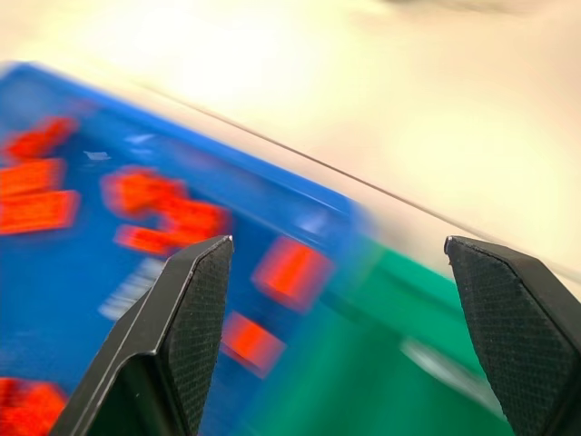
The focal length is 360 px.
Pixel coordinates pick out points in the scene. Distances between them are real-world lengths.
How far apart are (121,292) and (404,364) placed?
18.6 cm

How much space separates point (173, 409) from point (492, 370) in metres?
0.067

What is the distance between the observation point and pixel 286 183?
0.220 m

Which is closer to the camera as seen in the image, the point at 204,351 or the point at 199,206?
the point at 204,351

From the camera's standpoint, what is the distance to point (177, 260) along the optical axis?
0.078 m

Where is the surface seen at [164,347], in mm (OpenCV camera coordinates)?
(-20, 21, 59)

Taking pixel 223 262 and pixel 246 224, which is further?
pixel 246 224

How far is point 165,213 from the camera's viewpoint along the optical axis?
267 millimetres

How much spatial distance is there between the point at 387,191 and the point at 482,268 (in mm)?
178

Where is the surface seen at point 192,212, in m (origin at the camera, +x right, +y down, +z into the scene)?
(-0.068, -0.004, 0.261)

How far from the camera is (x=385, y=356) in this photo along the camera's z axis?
0.599ft

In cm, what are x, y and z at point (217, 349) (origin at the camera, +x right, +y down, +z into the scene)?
(-1.6, 3.1, 8.4)

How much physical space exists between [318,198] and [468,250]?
12.5 cm

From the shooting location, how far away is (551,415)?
0.060 meters

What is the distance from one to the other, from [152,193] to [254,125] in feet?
0.340

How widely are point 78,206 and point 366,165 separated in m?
0.235

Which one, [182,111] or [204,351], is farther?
[182,111]

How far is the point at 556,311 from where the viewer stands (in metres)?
0.062

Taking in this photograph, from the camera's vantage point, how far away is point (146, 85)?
1.215 ft

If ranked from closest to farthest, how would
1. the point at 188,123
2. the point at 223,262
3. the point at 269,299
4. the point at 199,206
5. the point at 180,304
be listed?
1. the point at 180,304
2. the point at 223,262
3. the point at 269,299
4. the point at 199,206
5. the point at 188,123

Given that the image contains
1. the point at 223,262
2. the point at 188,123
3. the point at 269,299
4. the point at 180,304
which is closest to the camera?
the point at 180,304

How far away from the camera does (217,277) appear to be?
87 mm

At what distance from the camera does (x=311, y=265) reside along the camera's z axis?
21.0cm
